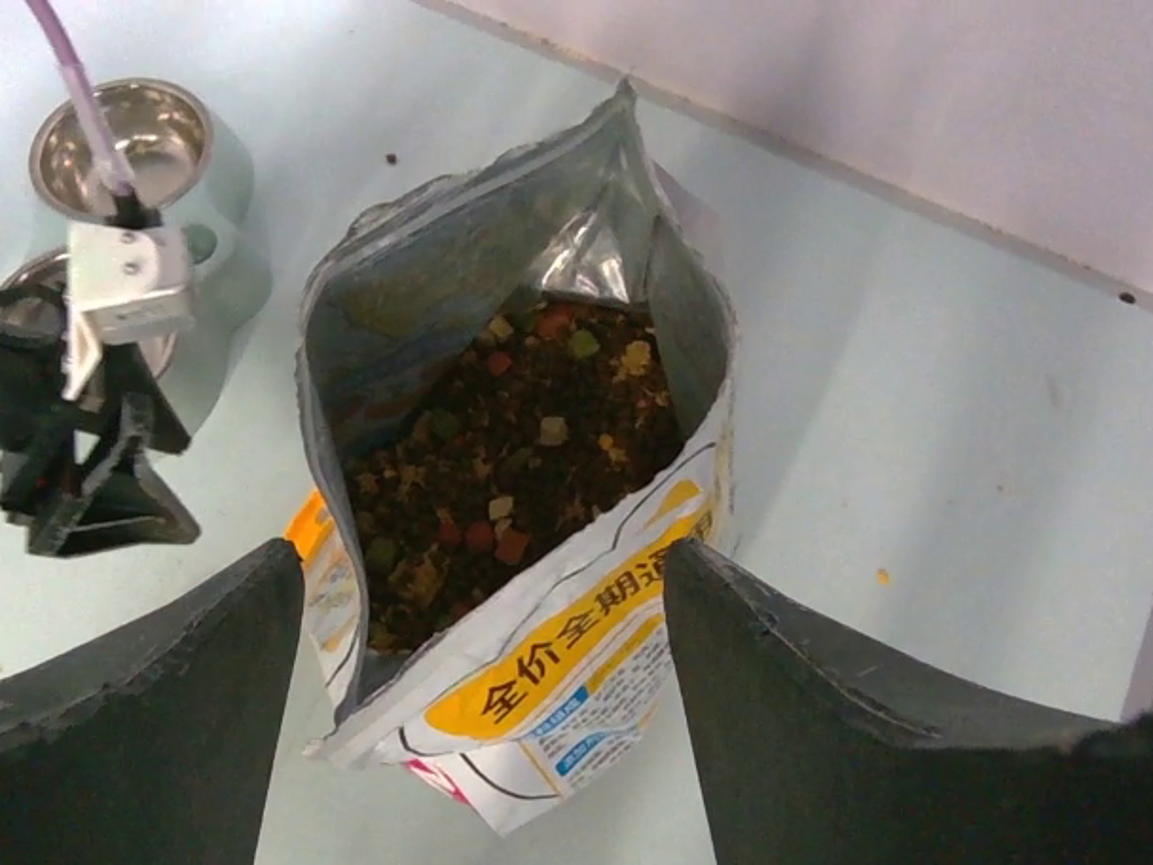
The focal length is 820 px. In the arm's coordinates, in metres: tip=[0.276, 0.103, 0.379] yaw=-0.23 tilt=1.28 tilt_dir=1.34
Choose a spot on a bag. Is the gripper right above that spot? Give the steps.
Bag: at (512, 706)
Where the gripper would land: (488, 642)
Offset right in the image ≈ 0.007 m
Offset up in the image ≈ -0.013 m
Image right, in the arm's axes = (cos(yaw), sin(yaw)) = (cos(-0.23), sin(-0.23)) = (0.974, -0.228)
Image up, in the arm's axes = (-sin(yaw), cos(yaw)) = (0.228, 0.974)
Move = offset right × image right + offset up × image up = 0.007 × (0.974, -0.228) + (-0.013) × (0.228, 0.974) = (0.004, -0.014) m
Goal = tip + move = (0.276, 0.103) + (0.004, -0.014) = (0.280, 0.089) m
Distance to move = √(0.004² + (-0.014)²) = 0.015 m
Lined up (within 0.02 m)? 0.015 < 0.02, so yes
